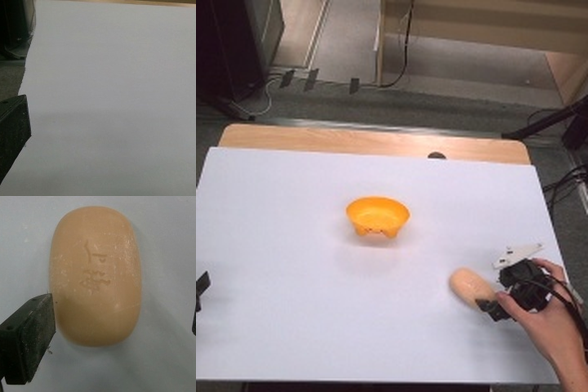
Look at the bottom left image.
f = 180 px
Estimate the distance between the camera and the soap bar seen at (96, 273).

Looks like 103 mm.

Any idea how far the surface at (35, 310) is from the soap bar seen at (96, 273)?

About 42 mm.

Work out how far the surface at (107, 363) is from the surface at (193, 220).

Around 125 mm.

